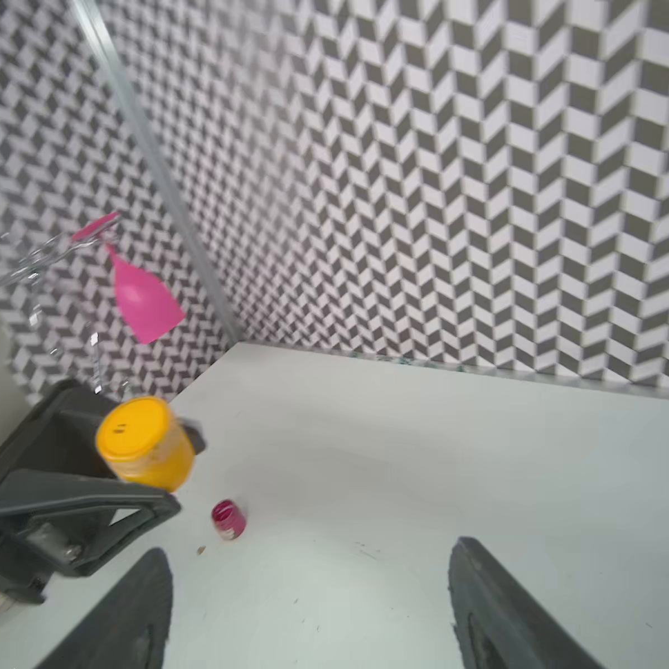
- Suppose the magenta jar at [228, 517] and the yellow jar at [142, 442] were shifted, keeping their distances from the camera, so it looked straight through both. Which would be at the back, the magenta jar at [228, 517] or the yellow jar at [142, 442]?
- the magenta jar
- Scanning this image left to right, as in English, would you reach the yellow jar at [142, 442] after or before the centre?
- before
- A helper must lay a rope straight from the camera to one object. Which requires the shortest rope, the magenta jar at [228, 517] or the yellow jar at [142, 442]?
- the yellow jar
